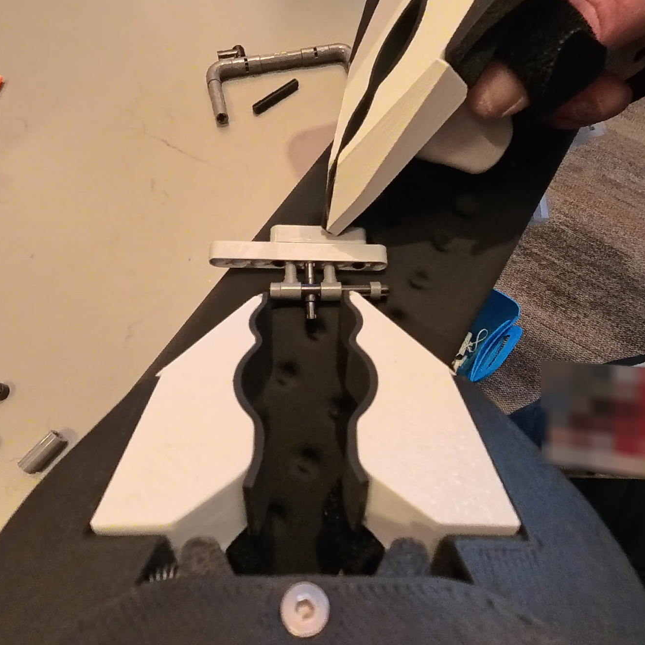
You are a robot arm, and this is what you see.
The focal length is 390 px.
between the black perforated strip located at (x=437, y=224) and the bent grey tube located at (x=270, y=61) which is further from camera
Looks like the bent grey tube.
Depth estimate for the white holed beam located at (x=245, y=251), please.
0.155m.
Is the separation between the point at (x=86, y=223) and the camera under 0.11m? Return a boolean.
false
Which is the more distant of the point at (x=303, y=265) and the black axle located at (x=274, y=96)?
I'd go with the black axle located at (x=274, y=96).
